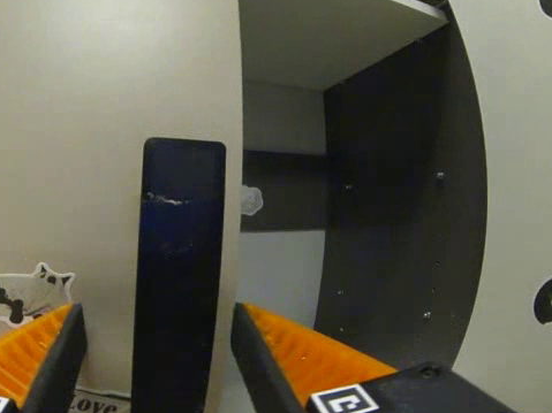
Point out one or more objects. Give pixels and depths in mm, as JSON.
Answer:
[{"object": "shelves", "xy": [330, 27], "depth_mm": 280}, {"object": "black vertical handle", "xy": [175, 284], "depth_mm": 123}]

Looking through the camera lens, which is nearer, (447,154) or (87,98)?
(87,98)

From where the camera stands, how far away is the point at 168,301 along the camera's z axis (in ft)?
0.402

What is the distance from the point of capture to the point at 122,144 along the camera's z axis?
0.144 metres

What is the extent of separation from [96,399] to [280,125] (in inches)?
18.50

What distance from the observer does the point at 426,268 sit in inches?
12.49

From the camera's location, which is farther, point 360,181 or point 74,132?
point 360,181

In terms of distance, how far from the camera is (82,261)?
13.8 cm

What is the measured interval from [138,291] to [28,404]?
6.1 centimetres

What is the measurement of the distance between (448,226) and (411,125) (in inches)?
4.58

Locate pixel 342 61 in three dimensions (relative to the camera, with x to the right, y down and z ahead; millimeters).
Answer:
(83, -173, 376)

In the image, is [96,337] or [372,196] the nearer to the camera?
[96,337]

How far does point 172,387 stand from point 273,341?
0.145 ft

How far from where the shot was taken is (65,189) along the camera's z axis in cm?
13.3

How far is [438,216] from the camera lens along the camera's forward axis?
1.002 feet

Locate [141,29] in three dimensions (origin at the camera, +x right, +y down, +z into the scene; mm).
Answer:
(-59, -95, 145)

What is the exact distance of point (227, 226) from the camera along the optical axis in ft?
0.534

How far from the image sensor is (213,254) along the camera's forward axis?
0.128m
